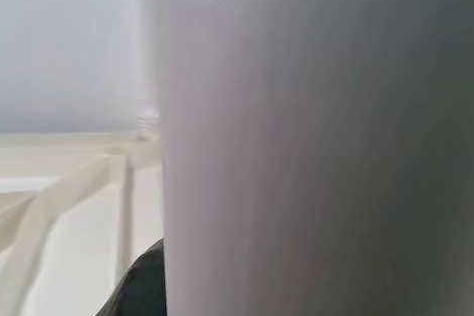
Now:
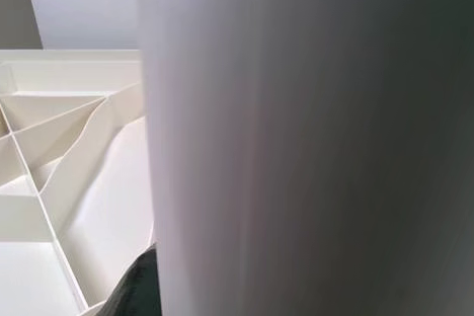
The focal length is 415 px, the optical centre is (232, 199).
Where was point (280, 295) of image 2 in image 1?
out of view
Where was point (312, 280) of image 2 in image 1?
out of view
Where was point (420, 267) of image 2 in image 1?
out of view
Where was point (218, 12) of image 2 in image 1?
[225, 297]
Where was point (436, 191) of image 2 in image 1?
out of view
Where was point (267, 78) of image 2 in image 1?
out of view
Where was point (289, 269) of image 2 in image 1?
out of view
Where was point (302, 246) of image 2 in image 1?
out of view
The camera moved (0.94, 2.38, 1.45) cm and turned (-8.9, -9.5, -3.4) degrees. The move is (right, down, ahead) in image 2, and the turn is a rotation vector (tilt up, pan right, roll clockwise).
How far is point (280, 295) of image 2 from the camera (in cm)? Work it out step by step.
In image 1: out of view, so can't triangulate
Depth ≈ 5.3 cm
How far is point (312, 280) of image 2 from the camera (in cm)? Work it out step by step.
In image 1: out of view, so can't triangulate
Depth ≈ 5.1 cm
